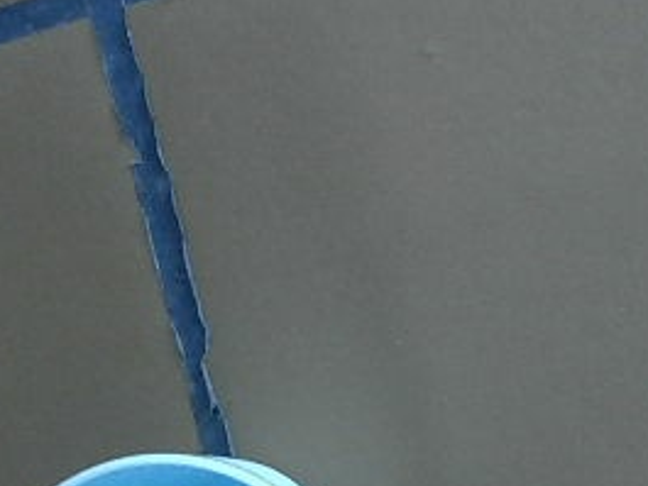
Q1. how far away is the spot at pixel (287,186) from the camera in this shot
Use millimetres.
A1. 298 mm

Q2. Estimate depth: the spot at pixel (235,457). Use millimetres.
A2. 294 mm

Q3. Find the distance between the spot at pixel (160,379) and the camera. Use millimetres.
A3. 296 mm

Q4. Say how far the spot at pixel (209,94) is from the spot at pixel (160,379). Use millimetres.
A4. 77 mm

